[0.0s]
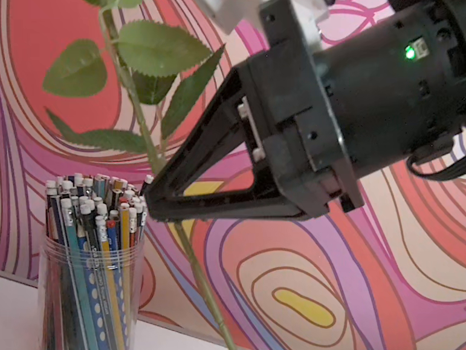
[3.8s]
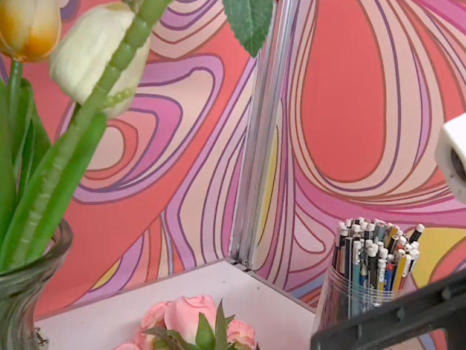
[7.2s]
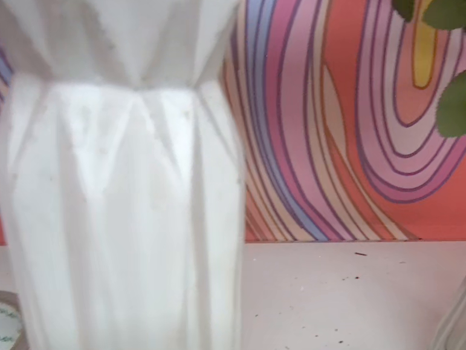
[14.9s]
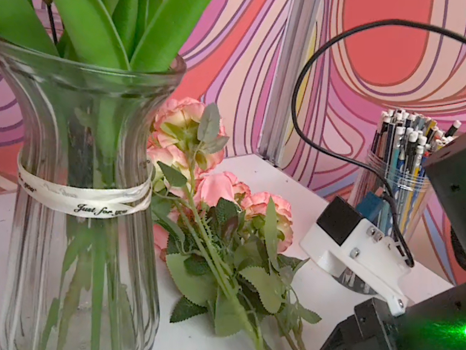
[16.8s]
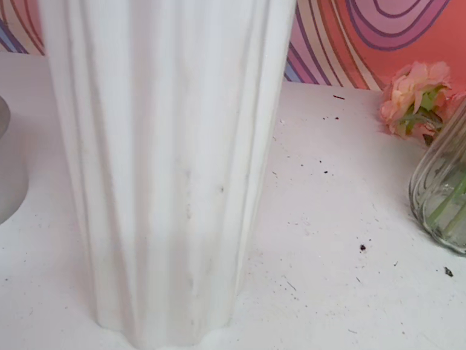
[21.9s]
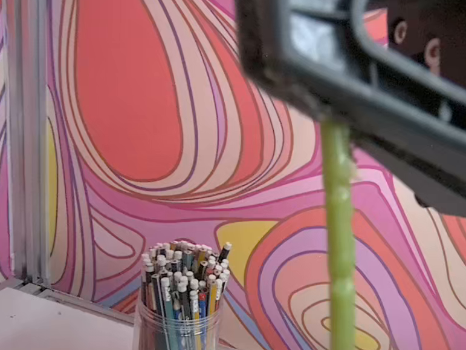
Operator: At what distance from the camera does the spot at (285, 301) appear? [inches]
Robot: 23.3
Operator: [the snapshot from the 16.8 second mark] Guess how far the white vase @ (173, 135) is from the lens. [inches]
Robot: 5.4
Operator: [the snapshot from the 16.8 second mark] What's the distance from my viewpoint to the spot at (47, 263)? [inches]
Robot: 9.6
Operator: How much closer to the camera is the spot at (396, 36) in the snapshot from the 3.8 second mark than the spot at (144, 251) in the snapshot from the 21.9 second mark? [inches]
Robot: 4.0
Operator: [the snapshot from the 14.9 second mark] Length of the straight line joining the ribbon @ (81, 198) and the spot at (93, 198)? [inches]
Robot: 0.2
